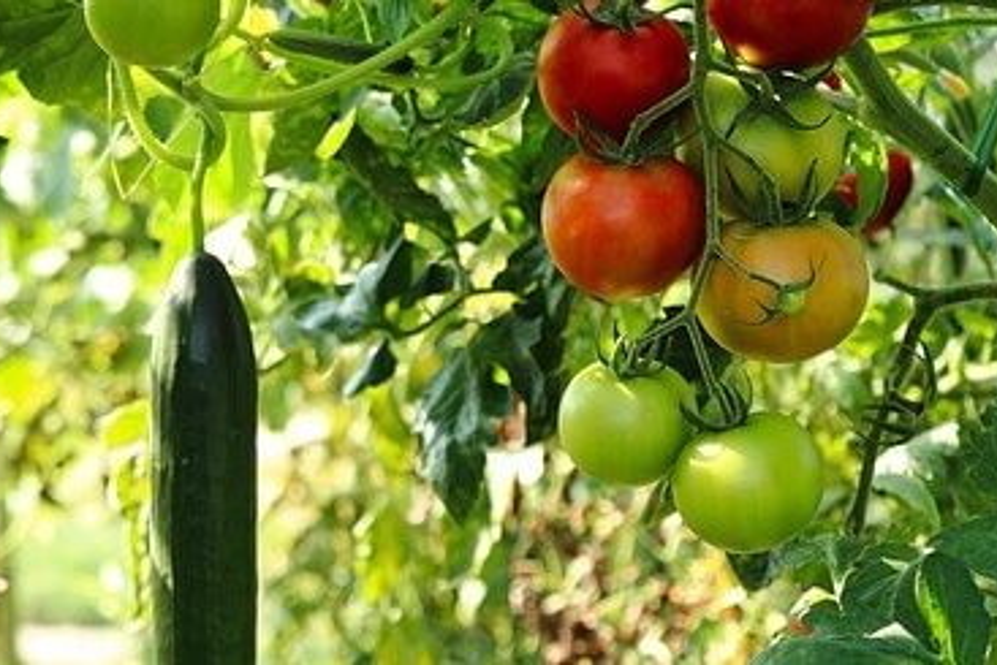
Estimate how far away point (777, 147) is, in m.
1.258
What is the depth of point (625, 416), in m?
1.252
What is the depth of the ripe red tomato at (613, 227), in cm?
125.6
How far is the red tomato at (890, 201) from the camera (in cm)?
191.1
